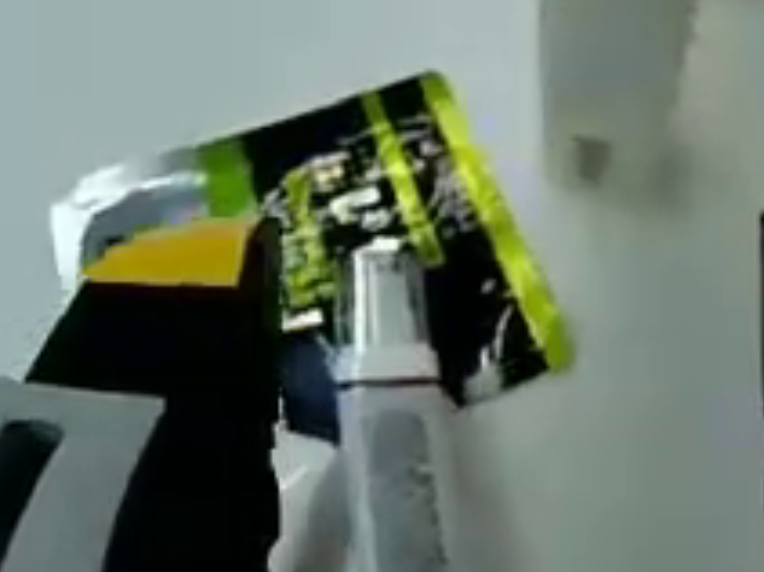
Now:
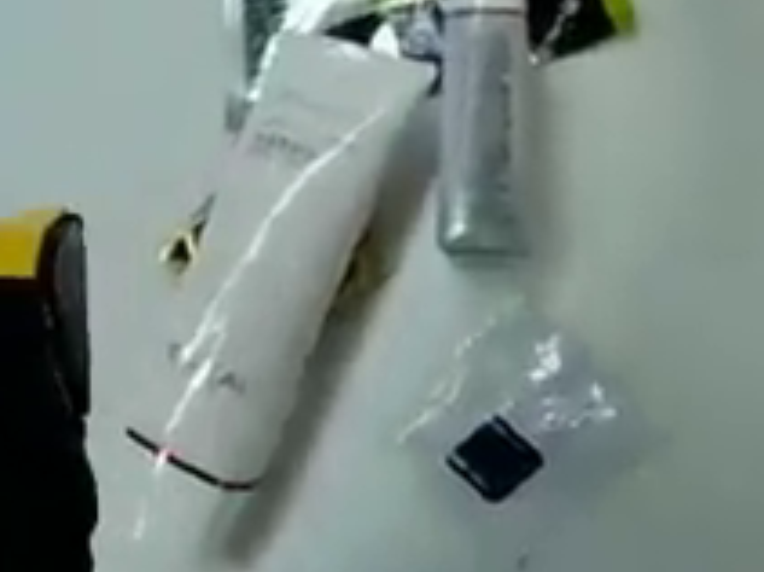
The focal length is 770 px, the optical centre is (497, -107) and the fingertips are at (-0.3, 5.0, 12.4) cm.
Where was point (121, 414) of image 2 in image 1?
out of view
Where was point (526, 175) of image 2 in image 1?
[464, 552]
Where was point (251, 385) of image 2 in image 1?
out of view
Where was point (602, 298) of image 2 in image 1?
out of view
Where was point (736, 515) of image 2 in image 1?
out of view
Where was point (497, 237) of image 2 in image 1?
out of view
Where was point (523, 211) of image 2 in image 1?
out of view
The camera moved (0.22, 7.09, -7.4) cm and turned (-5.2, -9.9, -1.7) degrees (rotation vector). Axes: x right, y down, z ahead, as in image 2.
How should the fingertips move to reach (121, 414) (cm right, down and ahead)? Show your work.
Same point in image 1: out of view, so can't triangulate
Estimated depth ≈ 19.5 cm
Right of the camera ≈ -12.9 cm
Down from the camera ≈ 17.9 cm
From the fingertips = (right, down, depth) - fingertips = (-12.9, 17.9, 19.5) - (-0.3, 5.0, 12.4) = (-12.6, 12.9, 7.1) cm
If I closed now, would that point be between the fingertips? no
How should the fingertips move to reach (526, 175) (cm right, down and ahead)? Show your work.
Same point in image 1: (464, 552)
Lens distortion: too large to triangulate
Estimated depth ≈ 22.9 cm
Right of the camera ≈ 0.9 cm
Down from the camera ≈ 8.8 cm
From the fingertips = (right, down, depth) - fingertips = (0.9, 8.8, 22.9) - (-0.3, 5.0, 12.4) = (1.2, 3.8, 10.5) cm
If I closed now, would that point be between the fingertips? no
